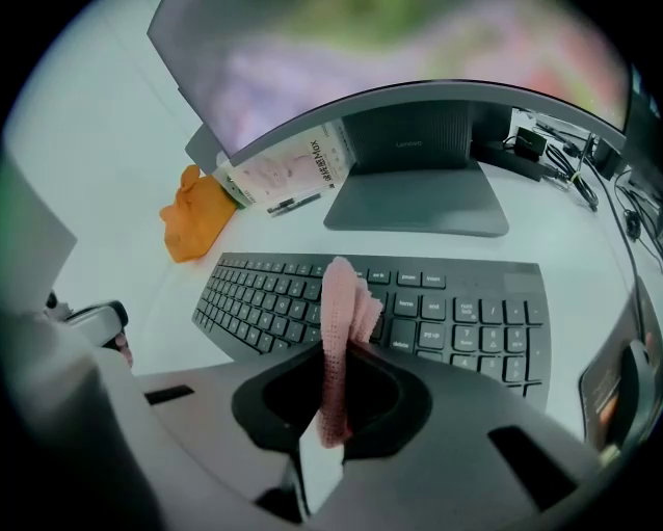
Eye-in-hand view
- Depth estimate for the spot at (376, 192), please.
- Around 20.1 cm.
- Depth estimate for the keyboard at (447, 312), please.
- Around 9.0 cm.
- Depth estimate for the spot at (347, 237), please.
- Around 18.8 cm.
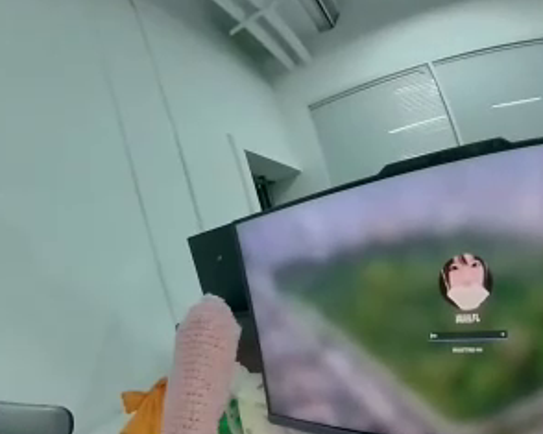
- Depth estimate for the spot at (292, 420), please.
- Around 34.7 cm.
- Depth estimate for the spot at (349, 176), please.
- Around 276.1 cm.
- Depth estimate for the spot at (202, 250), please.
- Around 72.8 cm.
